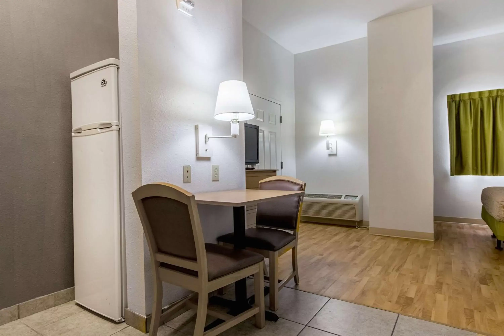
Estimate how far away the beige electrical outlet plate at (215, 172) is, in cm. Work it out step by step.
Endpoints: (215, 164), (215, 181)
Real size ≈ 13.0 cm
Size in pixels = 181 - 164 = 17 px
Focal length ≈ 280 px
Distance from the camera = focal length × real size / size in pixels = 280 × 13.0 / 17 = 214.1 cm
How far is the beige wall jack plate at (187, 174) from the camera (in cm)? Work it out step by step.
Endpoints: (186, 165), (187, 183)
Real size ≈ 12.4 cm
Size in pixels = √((187 - 186)² + (183 - 165)²) = 18 px
Distance from the camera = focal length × real size / size in pixels = 280 × 12.4 / 18 = 192.9 cm
